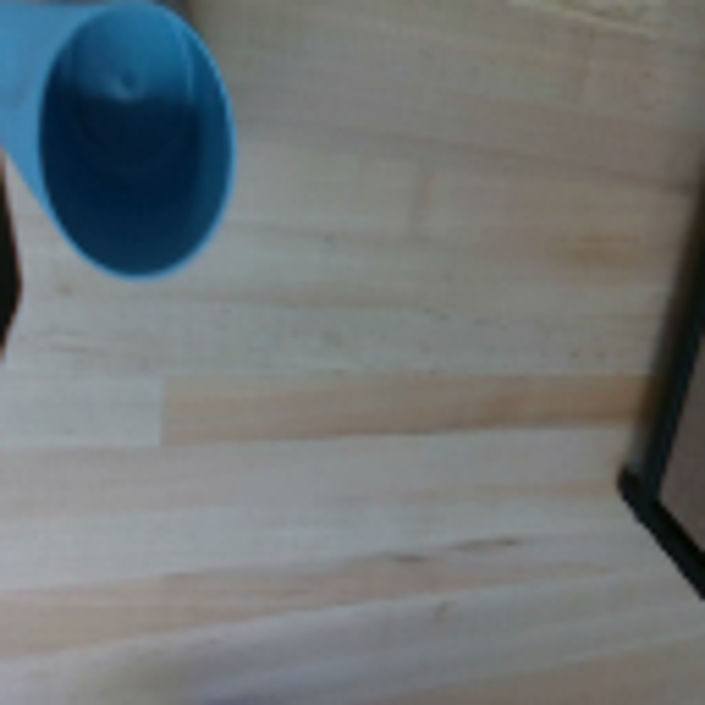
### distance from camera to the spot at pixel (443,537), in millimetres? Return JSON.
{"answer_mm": 522}

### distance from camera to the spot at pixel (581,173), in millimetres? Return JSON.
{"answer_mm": 466}

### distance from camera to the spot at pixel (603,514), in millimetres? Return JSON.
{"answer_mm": 576}

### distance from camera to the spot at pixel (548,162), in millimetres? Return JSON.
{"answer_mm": 454}

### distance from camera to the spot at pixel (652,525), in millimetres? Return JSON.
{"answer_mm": 551}

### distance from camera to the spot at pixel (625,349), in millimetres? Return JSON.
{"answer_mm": 528}

